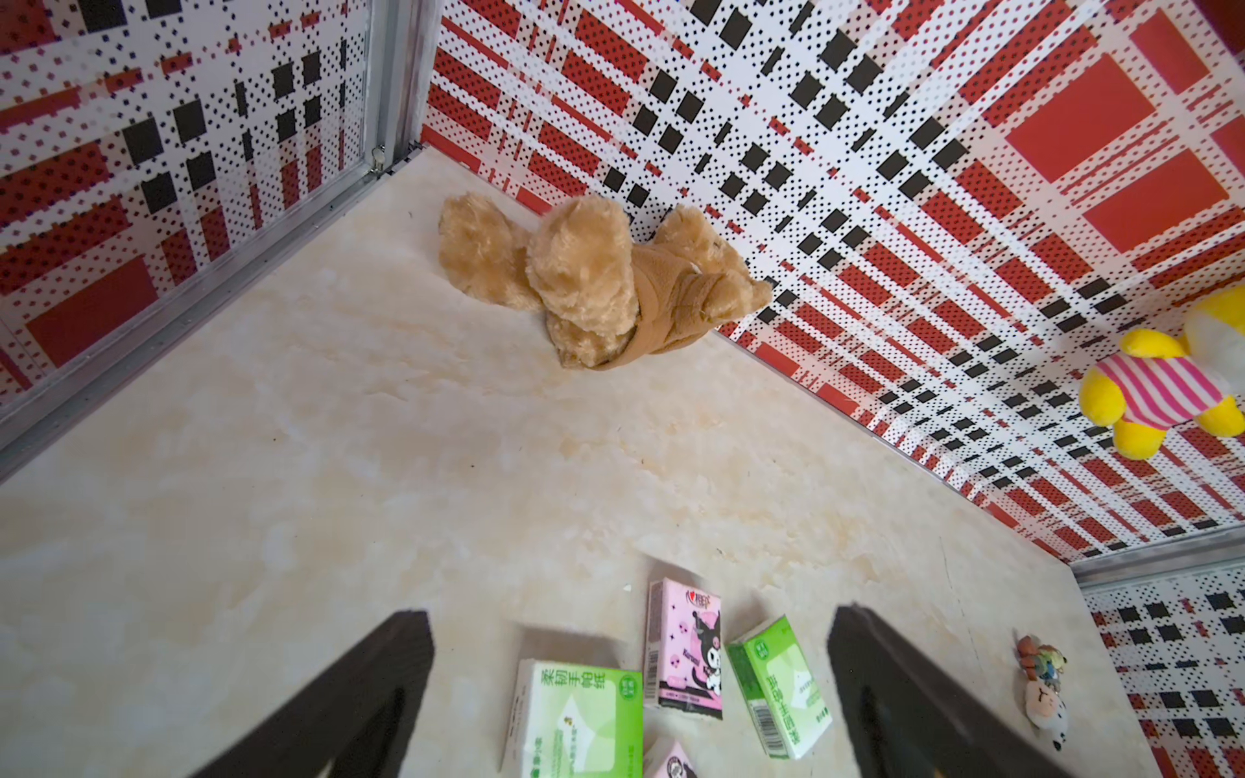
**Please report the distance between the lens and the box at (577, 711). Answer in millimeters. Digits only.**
247

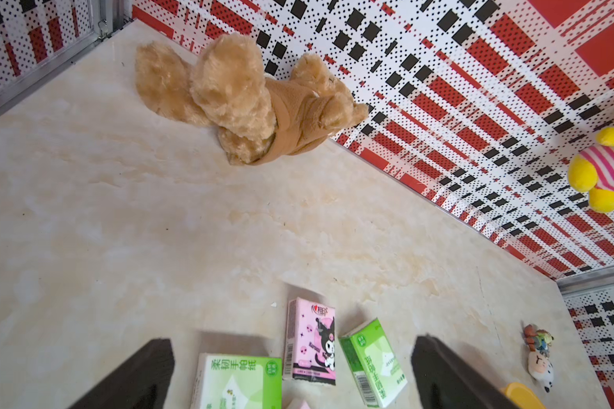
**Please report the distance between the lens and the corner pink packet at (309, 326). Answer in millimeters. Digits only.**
280

